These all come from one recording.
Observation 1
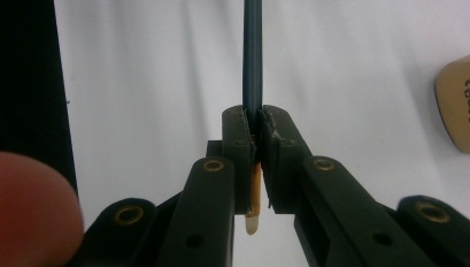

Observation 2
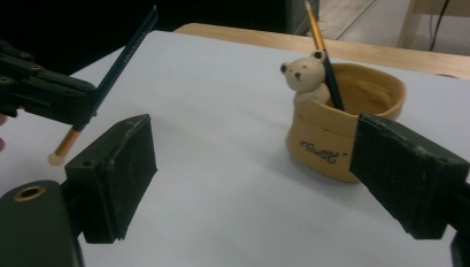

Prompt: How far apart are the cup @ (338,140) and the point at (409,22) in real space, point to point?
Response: Estimated: 146.5cm.

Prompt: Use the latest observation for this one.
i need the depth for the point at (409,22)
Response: Looks like 126.2cm.

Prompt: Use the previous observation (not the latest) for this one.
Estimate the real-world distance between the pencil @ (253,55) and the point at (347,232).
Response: Just about 6.9cm.

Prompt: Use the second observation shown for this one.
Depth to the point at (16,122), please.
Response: Around 37.6cm.

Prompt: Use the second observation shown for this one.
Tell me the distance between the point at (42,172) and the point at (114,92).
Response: Close to 15.5cm.

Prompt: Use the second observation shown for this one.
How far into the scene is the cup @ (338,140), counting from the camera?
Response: Somewhere near 18.5cm.

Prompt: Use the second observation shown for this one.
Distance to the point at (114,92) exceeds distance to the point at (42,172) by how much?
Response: 10.5cm more distance.

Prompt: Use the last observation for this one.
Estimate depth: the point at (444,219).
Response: 7.1cm or so.

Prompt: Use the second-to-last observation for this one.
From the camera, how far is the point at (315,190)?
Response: Close to 6.6cm.

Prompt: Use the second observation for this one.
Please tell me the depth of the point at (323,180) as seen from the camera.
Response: It's about 22.2cm away.

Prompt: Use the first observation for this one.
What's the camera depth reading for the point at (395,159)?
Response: Estimated at 19.7cm.

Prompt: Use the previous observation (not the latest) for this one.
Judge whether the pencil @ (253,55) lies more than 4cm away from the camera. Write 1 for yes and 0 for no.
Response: 1

